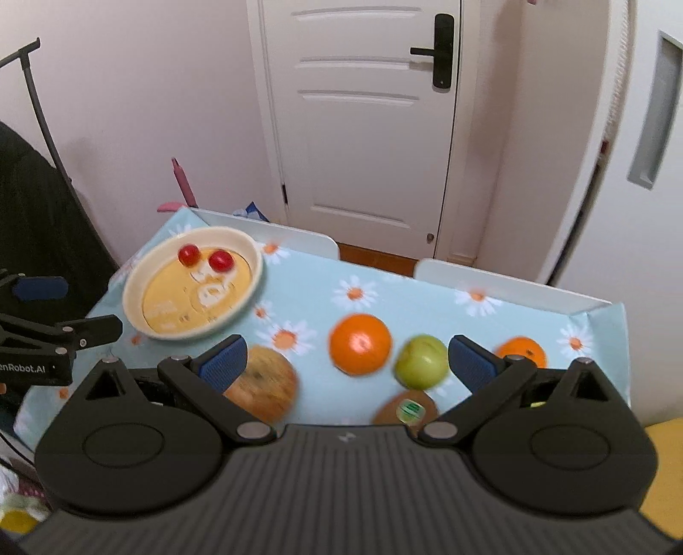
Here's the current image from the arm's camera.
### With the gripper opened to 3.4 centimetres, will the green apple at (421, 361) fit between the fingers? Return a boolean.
False

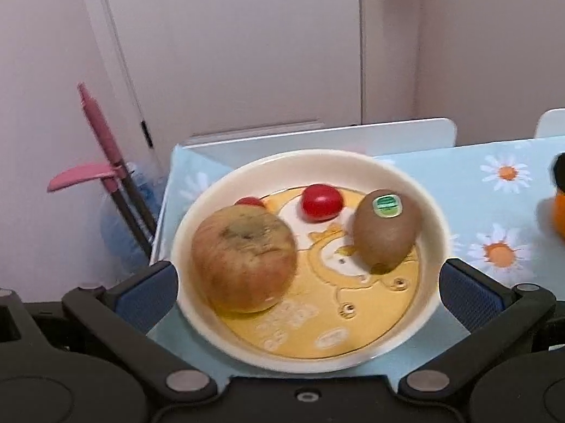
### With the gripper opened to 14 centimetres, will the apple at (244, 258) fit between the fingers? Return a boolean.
True

